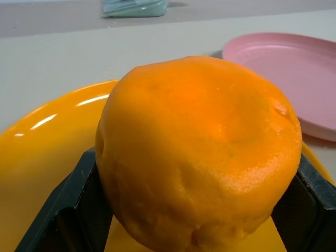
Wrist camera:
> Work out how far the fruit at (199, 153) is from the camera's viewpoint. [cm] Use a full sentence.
The range from the camera to the fruit at (199, 153) is 5.4 cm.
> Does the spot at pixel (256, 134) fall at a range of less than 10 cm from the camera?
yes
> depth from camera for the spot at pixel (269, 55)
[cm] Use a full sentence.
The camera is separated from the spot at pixel (269, 55) by 27.0 cm.
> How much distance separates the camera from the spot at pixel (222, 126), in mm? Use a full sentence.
The distance between the lens and the spot at pixel (222, 126) is 60 mm.
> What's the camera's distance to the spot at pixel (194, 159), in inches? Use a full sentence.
The spot at pixel (194, 159) appears at a camera distance of 2.1 in.
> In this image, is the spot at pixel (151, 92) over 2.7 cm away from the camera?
yes
